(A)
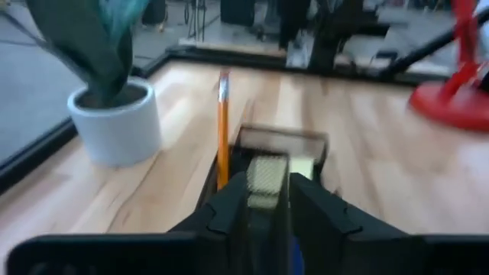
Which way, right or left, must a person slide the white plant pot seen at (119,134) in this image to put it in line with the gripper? Right
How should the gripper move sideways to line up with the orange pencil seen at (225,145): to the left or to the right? Left
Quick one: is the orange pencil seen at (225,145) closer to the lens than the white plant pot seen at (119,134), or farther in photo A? Closer
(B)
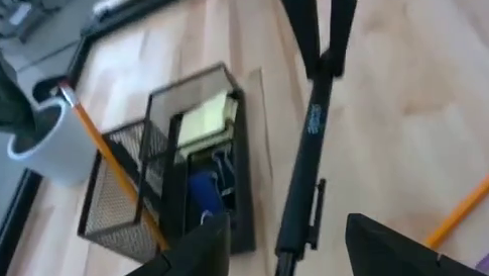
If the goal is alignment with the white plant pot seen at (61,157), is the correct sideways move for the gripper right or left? Left
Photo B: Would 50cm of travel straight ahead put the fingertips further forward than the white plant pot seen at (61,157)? Yes
